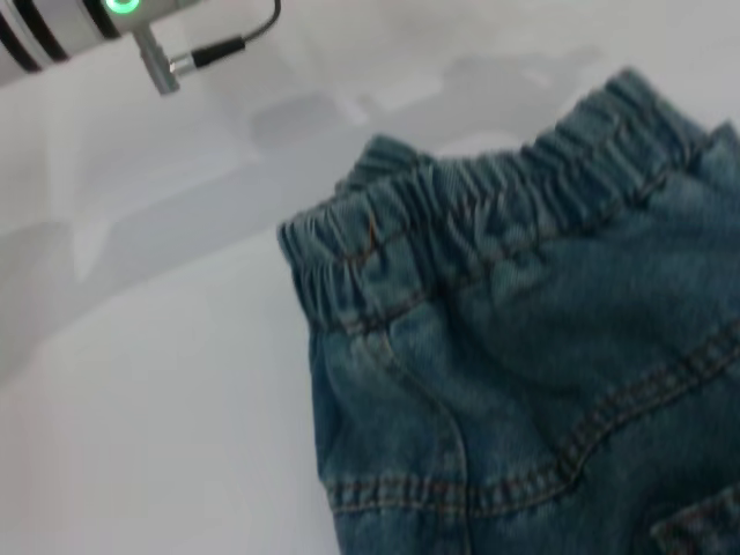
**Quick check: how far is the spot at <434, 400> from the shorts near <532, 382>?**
The estimated distance from the shorts near <532, 382> to the spot at <434, 400> is 0.042 meters.

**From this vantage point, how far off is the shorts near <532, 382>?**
The estimated depth of the shorts near <532, 382> from the camera is 0.287 meters.

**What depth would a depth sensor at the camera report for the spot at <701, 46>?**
Looking through the camera, the spot at <701, 46> is about 0.416 meters away.

